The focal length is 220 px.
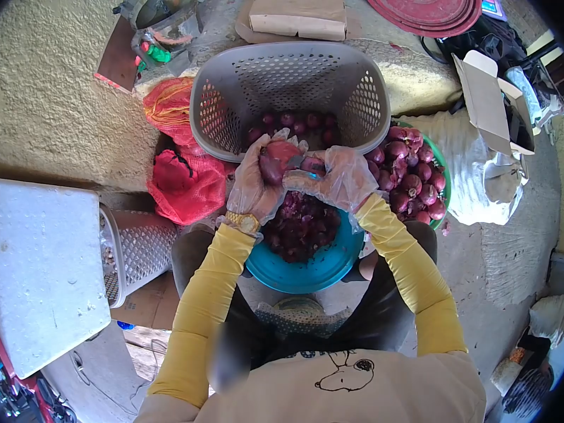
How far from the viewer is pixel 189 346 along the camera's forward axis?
0.24 meters

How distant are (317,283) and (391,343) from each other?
14.17 inches

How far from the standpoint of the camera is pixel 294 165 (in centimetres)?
30.5

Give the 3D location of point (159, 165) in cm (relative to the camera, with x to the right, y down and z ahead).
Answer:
(-44.2, -17.0, 69.2)

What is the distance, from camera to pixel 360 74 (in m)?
0.47

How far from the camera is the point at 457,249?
0.80 metres

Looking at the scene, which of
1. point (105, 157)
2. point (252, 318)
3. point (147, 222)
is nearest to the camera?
point (252, 318)

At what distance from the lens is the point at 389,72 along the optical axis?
510 mm

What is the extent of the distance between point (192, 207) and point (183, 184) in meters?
0.09

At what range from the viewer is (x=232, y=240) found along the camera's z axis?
299 millimetres

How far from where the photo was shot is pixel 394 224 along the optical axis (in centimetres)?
30.2

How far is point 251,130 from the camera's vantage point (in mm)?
787

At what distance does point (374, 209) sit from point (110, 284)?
65.3cm

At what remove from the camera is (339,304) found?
794 millimetres

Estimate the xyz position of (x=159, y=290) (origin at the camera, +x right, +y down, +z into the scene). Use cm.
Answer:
(-50.3, 32.8, 75.7)

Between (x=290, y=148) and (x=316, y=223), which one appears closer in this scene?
(x=290, y=148)

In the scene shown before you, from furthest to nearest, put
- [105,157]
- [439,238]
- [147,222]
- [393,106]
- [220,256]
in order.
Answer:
1. [439,238]
2. [393,106]
3. [147,222]
4. [105,157]
5. [220,256]

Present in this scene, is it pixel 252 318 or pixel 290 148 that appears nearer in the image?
pixel 290 148

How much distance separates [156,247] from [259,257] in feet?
1.16

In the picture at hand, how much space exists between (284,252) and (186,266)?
0.51 m

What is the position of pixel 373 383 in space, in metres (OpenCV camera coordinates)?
(0.114, 0.205, 0.183)

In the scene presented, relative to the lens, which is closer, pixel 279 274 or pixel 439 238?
pixel 279 274

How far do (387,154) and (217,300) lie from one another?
1.682 feet
